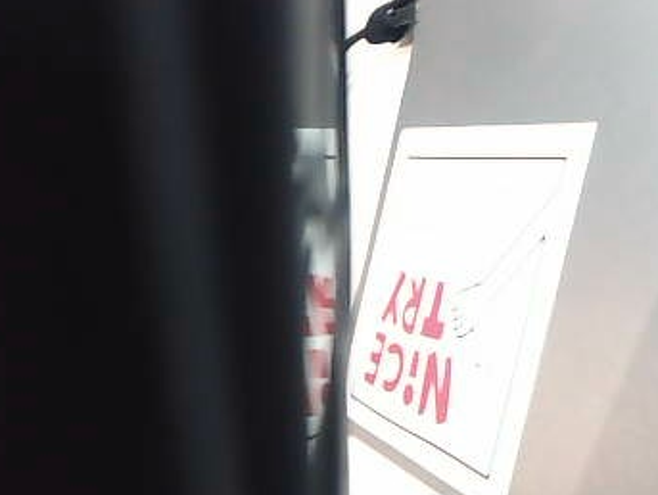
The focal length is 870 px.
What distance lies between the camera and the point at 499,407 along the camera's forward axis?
201 millimetres

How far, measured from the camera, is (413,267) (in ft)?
0.823

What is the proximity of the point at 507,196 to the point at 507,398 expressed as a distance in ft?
0.165

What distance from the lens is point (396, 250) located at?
0.263 metres

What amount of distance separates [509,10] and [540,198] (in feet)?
0.194

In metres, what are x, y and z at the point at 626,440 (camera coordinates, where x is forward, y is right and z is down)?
(0.164, 0.057, 0.037)

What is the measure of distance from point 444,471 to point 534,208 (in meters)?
0.070

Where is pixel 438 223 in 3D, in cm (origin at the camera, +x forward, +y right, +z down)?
(24.4, 3.1, -0.7)

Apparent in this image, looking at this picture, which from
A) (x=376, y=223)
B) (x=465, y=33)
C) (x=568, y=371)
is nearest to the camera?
(x=568, y=371)

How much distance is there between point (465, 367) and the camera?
21.7 centimetres

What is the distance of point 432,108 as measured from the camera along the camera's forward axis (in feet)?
0.851

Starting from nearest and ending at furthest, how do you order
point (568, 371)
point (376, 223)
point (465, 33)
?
point (568, 371)
point (465, 33)
point (376, 223)

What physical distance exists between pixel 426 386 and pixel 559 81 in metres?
0.086

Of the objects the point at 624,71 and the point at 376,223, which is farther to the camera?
the point at 376,223

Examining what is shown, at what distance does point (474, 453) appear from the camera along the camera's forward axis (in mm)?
206

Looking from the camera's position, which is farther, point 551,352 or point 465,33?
point 465,33

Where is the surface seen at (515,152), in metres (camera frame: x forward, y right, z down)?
(0.217, 0.047, -0.024)

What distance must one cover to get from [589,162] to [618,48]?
25mm

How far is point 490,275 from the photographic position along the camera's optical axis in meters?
0.215

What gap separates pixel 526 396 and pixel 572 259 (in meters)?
0.033

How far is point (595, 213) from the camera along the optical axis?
0.185 meters

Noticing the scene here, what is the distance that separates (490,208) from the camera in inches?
8.71
